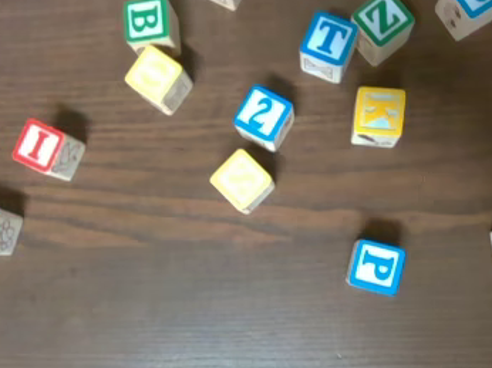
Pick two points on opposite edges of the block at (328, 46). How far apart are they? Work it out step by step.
True size ~ 3.2 cm
Edge pixels: (304, 38), (351, 55)
Size in pixels = sqrt((351 - 304)**2 + (55 - 38)**2) = 50 px
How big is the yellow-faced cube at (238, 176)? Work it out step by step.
True size ~ 3.4 cm
Edge pixels: (225, 163), (262, 200)
Size in pixels = sqrt((262 - 225)**2 + (200 - 163)**2) = 52 px
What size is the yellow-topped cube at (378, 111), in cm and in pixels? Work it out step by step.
True size ~ 3.6 cm
Edge pixels: (376, 145), (381, 88)
Size in pixels = sqrt((381 - 376)**2 + (145 - 88)**2) = 57 px
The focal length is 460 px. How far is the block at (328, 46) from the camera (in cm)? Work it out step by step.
Depth = focal length * true size / size in pixels = 460 * 3.2 / 50 = 29.4 cm
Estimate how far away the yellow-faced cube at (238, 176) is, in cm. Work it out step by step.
Depth = focal length * true size / size in pixels = 460 * 3.4 / 52 = 30.1 cm
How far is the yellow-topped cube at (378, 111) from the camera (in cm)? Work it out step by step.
Depth = focal length * true size / size in pixels = 460 * 3.6 / 57 = 29.1 cm
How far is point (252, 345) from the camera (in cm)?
32.7
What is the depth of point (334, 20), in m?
0.298
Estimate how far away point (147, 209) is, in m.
0.338
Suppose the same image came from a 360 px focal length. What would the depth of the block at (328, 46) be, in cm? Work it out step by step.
Depth = focal length * true size / size in pixels = 360 * 3.2 / 50 = 23.0 cm
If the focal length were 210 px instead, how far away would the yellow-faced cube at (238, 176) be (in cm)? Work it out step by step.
Depth = focal length * true size / size in pixels = 210 * 3.4 / 52 = 13.7 cm
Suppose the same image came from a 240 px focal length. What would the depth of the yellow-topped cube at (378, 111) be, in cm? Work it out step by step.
Depth = focal length * true size / size in pixels = 240 * 3.6 / 57 = 15.2 cm
